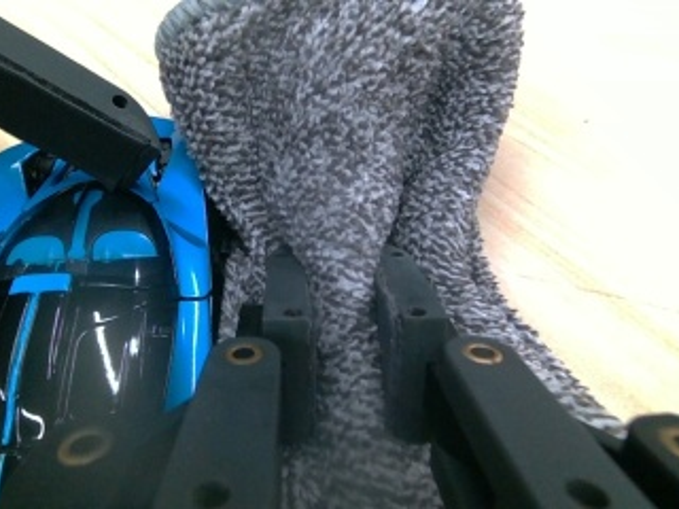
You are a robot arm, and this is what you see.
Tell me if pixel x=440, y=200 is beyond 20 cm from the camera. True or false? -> false
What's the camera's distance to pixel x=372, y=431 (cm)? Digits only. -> 7.0
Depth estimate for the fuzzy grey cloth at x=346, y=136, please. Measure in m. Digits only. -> 0.080
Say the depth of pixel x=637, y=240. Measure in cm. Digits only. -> 12.9
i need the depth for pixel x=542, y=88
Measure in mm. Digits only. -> 153
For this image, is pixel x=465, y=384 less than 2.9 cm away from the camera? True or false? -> false
